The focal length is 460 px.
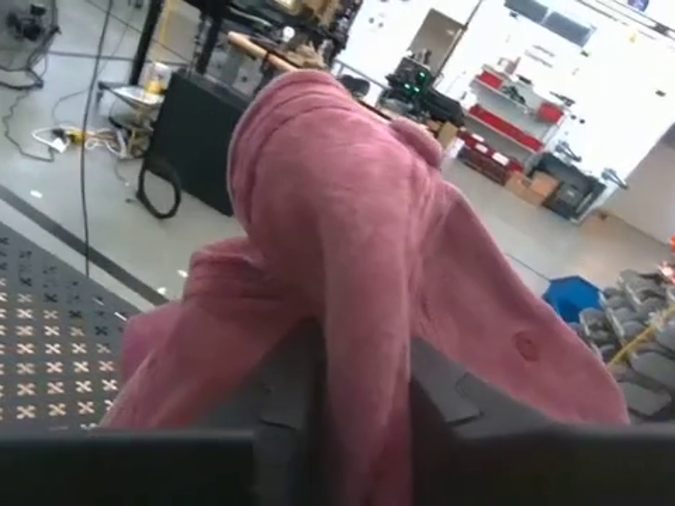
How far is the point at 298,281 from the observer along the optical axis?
9.8 cm

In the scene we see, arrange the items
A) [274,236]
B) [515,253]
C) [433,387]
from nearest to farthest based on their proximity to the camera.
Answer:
[433,387] → [274,236] → [515,253]

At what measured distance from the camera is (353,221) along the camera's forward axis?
0.082 metres

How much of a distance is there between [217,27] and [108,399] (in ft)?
9.602

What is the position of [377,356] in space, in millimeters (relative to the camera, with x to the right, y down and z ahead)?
(6, 17, 75)

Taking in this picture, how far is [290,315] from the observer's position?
0.334 feet

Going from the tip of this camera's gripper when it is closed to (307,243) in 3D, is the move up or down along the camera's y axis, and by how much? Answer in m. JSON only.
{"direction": "up", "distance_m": 0.021}

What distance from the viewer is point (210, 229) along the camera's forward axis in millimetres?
2304

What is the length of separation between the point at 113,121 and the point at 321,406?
308.9cm

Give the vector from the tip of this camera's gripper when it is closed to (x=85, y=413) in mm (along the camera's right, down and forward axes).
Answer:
(-111, 51, 78)

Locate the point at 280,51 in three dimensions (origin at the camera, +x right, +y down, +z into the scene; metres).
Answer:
(-0.318, -1.114, 2.494)

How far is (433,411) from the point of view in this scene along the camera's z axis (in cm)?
6.6

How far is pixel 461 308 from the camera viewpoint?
11.3 cm

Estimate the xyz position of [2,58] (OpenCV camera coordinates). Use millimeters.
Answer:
(-1971, -1148, 2512)

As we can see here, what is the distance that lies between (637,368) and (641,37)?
367.2cm

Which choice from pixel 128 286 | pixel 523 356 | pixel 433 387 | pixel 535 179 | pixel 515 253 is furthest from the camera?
pixel 535 179

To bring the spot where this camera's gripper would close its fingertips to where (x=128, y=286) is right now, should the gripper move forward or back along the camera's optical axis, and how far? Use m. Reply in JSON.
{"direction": "forward", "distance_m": 1.567}

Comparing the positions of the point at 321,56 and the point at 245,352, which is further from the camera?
the point at 321,56

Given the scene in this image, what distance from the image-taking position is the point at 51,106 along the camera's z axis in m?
2.543

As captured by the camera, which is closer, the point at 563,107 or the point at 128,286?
the point at 128,286

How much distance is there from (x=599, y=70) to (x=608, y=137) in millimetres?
649

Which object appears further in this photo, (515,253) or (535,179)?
(535,179)

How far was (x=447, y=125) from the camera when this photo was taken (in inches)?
112.43

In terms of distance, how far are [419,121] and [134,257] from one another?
5.836 ft

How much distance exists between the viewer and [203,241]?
2.184m

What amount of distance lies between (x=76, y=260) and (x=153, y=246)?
360mm

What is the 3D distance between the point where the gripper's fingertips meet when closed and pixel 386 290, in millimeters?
35
